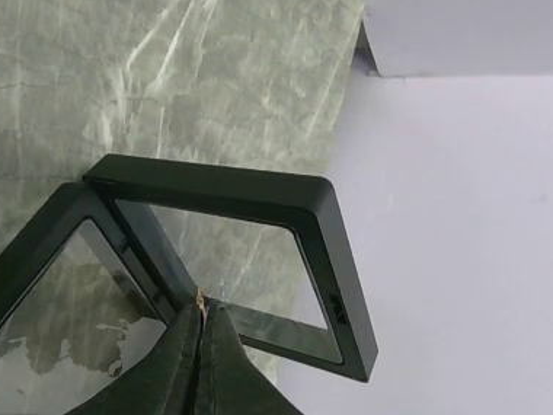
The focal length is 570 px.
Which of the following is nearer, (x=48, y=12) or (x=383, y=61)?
(x=48, y=12)

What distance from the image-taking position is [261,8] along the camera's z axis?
22.5cm

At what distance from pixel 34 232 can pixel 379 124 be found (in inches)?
9.59

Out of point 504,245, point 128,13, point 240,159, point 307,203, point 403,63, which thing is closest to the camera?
point 307,203

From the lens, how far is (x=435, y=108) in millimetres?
331

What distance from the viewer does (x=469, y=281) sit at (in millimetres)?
295

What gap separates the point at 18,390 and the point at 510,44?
0.904 feet

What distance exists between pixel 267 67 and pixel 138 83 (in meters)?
0.076

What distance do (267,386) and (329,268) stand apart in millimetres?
41

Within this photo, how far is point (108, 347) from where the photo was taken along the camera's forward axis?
0.169 metres

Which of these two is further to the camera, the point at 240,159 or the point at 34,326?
the point at 240,159

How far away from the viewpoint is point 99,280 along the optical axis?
162 millimetres

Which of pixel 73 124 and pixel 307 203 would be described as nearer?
pixel 307 203

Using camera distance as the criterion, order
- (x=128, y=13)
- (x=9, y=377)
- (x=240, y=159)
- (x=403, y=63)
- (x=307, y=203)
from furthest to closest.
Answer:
(x=403, y=63) > (x=240, y=159) > (x=128, y=13) > (x=9, y=377) > (x=307, y=203)

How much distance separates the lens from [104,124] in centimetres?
16.0

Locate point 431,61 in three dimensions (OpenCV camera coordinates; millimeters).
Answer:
(84, -79, 329)

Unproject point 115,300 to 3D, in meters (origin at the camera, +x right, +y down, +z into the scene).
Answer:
(-0.049, 0.028, 0.170)

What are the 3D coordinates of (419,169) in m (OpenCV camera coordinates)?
(0.078, -0.020, 0.324)

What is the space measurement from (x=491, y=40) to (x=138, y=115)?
0.205 m

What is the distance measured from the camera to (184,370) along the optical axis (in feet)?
0.315

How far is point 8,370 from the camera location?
137 millimetres

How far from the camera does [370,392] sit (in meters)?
0.298

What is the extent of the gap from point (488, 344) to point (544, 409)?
0.037m
